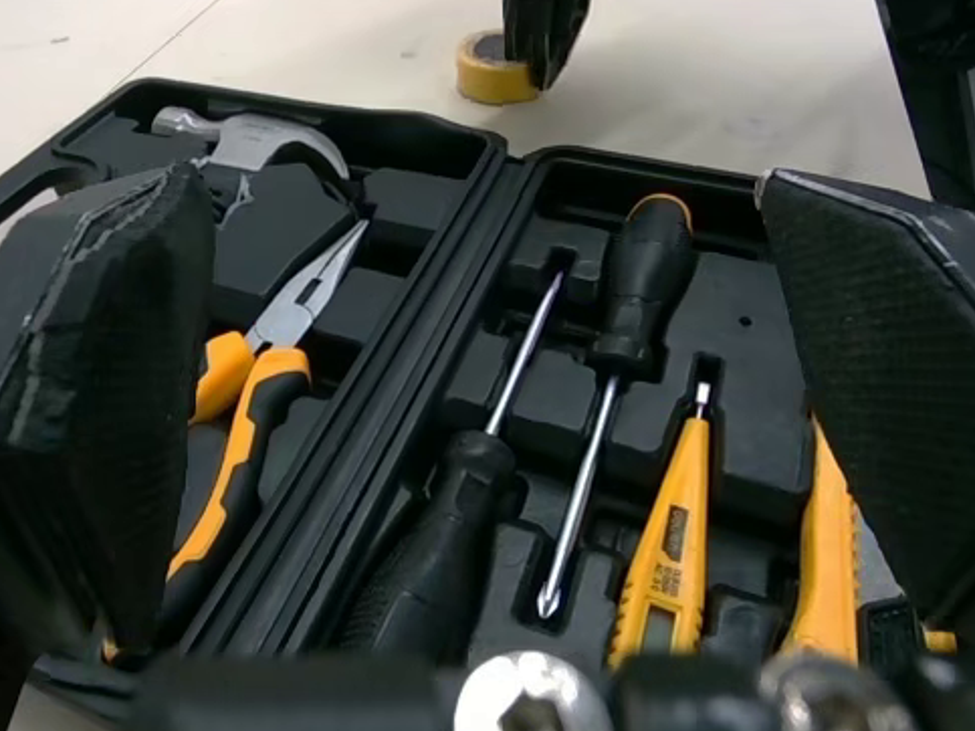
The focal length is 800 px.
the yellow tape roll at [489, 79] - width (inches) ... 1.4
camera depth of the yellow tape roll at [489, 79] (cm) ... 38.3
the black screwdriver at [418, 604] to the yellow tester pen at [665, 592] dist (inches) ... 2.3
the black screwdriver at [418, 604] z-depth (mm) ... 180
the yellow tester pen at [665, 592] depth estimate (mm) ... 188
